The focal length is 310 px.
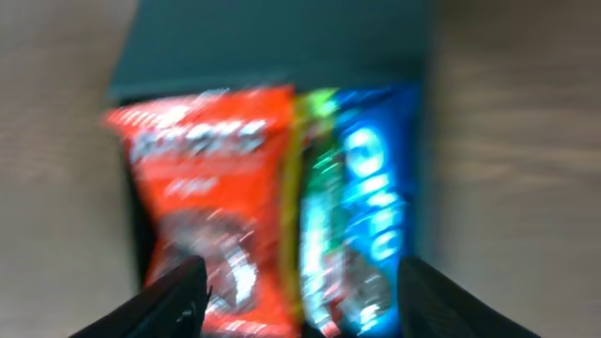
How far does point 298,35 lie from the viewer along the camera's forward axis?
0.17 m

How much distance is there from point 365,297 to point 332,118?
117 millimetres

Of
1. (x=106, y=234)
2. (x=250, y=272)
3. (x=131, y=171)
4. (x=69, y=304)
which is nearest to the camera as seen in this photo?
(x=250, y=272)

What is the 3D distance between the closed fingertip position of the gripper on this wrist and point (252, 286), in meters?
0.10

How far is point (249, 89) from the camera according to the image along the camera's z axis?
181 millimetres

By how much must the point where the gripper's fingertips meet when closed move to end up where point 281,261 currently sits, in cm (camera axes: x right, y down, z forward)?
(-1.0, 2.4, 9.7)

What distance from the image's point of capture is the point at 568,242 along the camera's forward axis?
20.3 cm

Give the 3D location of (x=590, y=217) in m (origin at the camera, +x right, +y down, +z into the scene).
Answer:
(0.192, 0.033, 0.198)

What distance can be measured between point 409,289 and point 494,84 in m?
0.18

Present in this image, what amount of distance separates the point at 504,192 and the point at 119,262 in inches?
14.18

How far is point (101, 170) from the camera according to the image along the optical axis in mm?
314

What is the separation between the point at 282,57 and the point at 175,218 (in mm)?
119

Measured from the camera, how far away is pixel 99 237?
32.5 cm

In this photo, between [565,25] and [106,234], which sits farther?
[106,234]

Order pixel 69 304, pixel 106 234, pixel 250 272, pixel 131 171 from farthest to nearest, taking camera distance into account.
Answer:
pixel 69 304 > pixel 106 234 > pixel 131 171 > pixel 250 272

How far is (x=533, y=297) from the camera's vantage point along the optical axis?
8.36 inches

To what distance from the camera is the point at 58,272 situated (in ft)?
1.14

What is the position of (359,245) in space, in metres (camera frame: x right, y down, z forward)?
(0.039, 0.050, 0.196)

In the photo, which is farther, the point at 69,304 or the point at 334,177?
the point at 69,304

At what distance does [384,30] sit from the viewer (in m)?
0.16

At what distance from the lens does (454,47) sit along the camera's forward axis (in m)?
0.21

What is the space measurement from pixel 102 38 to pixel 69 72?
5.6 centimetres

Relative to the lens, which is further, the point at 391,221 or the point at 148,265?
the point at 148,265

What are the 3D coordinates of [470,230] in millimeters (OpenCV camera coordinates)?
(125, 46, 220)

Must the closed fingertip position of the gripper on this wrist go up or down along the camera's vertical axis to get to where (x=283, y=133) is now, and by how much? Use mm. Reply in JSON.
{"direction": "up", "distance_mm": 56}

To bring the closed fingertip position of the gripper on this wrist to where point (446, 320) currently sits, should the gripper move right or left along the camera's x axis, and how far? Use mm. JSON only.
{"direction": "right", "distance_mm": 32}
